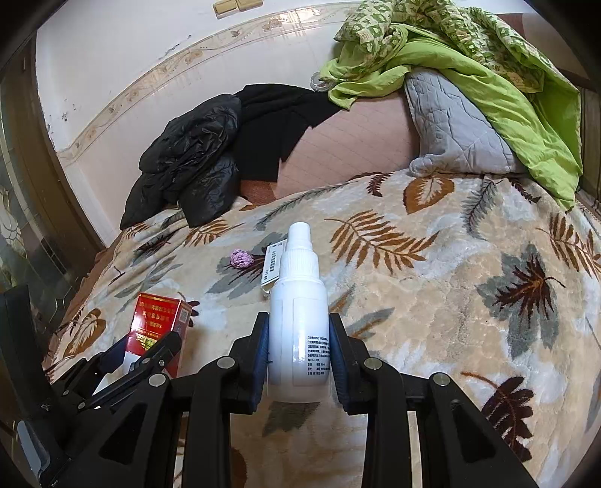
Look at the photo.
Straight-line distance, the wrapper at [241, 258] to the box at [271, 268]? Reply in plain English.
About 79 millimetres, straight-line.
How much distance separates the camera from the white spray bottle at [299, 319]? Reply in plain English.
103 millimetres or so.
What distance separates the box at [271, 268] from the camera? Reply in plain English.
I'd estimate 271 millimetres.
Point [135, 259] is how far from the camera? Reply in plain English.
465 millimetres.
